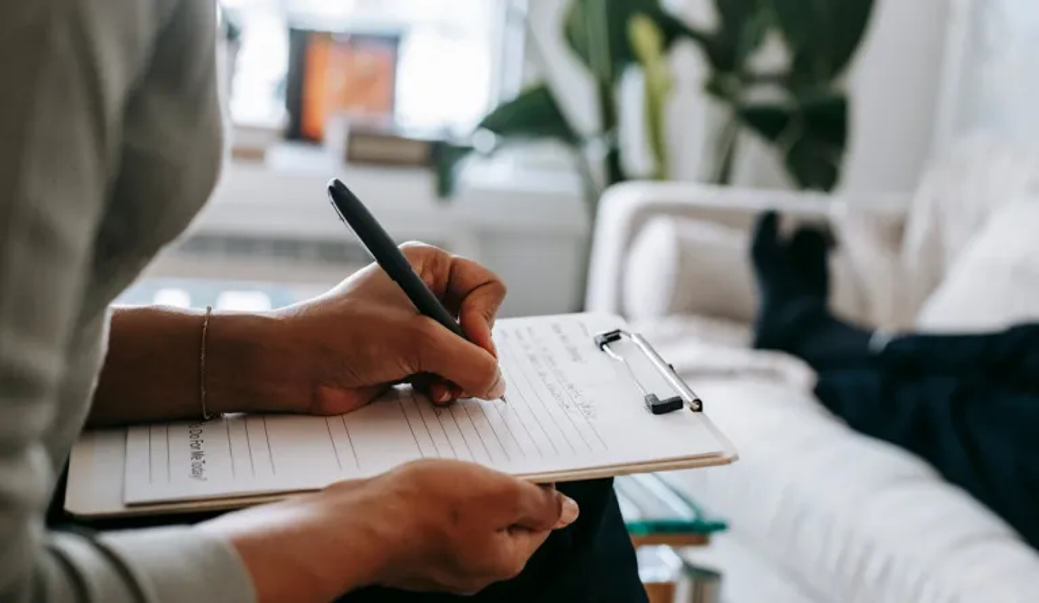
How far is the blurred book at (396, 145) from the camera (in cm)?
282.0
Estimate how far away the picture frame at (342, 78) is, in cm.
296.1
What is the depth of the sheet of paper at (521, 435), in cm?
68.2
